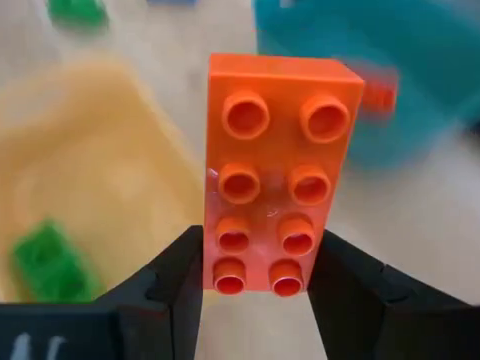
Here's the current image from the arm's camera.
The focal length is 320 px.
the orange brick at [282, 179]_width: 1.2 inches
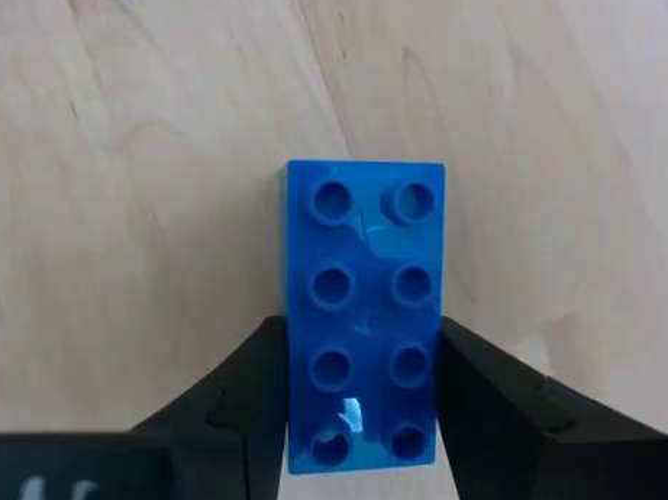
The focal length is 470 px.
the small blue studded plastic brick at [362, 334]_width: 1.3 inches
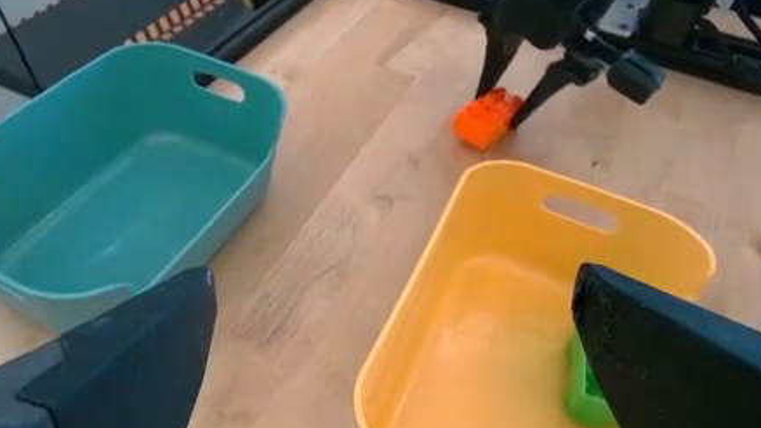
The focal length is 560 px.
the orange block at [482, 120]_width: 1.5 inches
